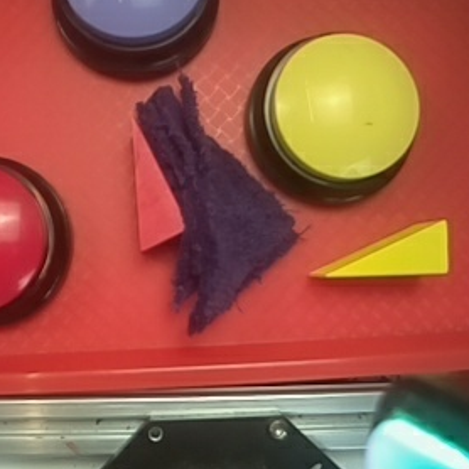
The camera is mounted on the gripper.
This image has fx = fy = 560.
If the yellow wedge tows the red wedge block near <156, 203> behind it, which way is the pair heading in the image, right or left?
Right.
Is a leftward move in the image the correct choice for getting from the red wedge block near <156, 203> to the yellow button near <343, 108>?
No.
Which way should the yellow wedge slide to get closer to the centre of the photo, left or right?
Left.
